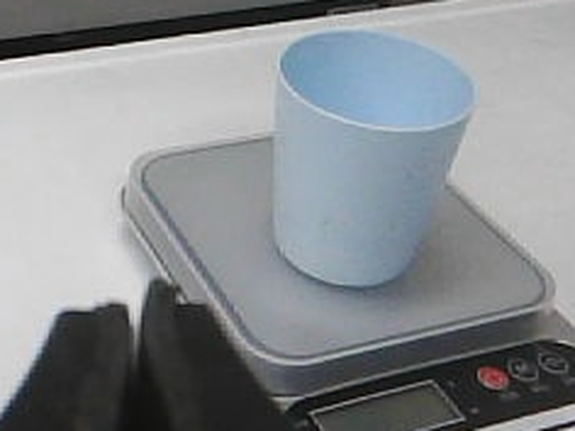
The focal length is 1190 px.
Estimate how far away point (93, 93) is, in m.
0.66
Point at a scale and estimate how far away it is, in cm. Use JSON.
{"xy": [439, 381], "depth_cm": 45.5}
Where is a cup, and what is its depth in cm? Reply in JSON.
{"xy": [376, 103], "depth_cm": 49.3}
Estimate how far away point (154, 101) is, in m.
0.66
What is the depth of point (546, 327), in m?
0.49
